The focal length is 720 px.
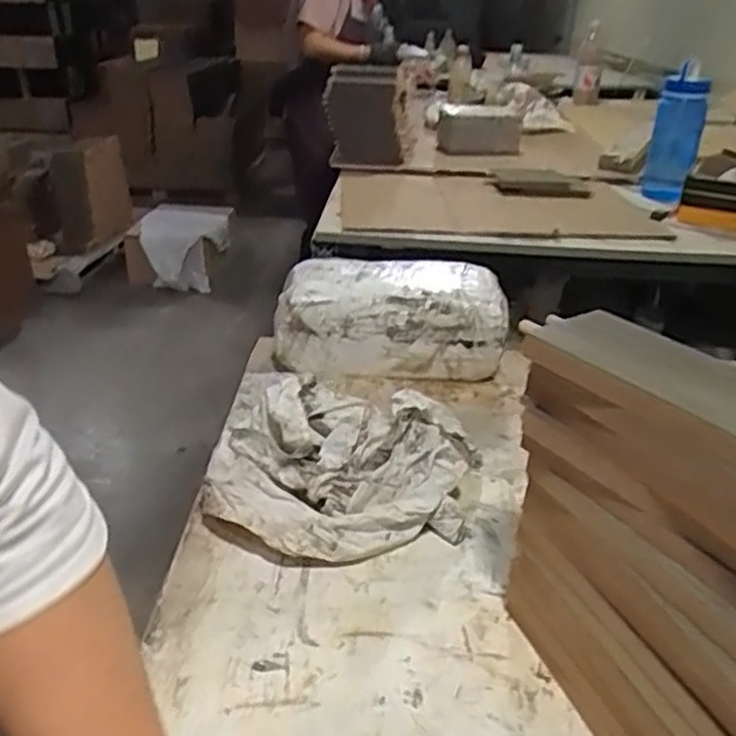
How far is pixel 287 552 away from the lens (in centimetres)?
53.2

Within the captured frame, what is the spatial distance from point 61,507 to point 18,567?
0.099 feet

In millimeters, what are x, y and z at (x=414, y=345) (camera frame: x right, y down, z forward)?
(52, -25, 808)

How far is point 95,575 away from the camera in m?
0.340

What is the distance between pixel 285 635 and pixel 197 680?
0.062m

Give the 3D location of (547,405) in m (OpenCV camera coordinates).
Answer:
(0.104, 0.022, 0.420)

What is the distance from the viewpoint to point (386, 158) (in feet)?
7.103

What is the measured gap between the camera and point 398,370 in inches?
32.04

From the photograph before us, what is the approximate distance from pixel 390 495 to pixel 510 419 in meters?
0.249

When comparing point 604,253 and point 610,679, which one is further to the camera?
point 604,253

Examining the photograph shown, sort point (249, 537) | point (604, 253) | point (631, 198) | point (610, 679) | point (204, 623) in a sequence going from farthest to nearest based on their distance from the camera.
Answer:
point (631, 198) → point (604, 253) → point (249, 537) → point (204, 623) → point (610, 679)

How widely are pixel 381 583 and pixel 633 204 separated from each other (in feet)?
4.770

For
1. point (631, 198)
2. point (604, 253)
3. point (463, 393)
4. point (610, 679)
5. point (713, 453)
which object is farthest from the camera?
point (631, 198)

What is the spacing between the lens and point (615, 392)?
36.3 cm

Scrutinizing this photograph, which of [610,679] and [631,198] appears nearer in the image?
[610,679]

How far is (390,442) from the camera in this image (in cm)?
57.3

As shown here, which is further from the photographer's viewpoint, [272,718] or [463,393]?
[463,393]

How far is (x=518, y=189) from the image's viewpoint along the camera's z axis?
1853mm

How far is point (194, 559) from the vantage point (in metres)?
0.545

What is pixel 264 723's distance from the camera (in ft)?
1.391

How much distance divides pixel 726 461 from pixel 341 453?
1.067 ft

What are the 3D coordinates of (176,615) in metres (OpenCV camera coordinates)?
(-0.131, 0.170, 0.495)

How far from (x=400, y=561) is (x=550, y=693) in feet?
0.488
